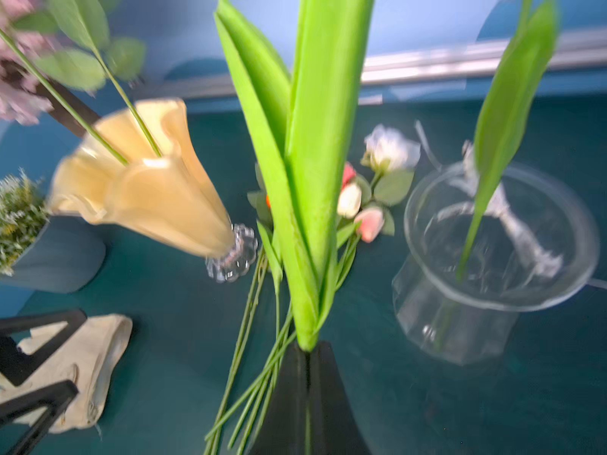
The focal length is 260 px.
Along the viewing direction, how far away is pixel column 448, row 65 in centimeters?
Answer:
Around 40.0 centimeters
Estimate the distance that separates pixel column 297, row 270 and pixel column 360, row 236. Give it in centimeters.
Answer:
Around 30.3 centimeters
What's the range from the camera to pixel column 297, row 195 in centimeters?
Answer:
Around 7.7 centimeters
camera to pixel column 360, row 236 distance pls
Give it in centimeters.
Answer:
Around 37.3 centimeters
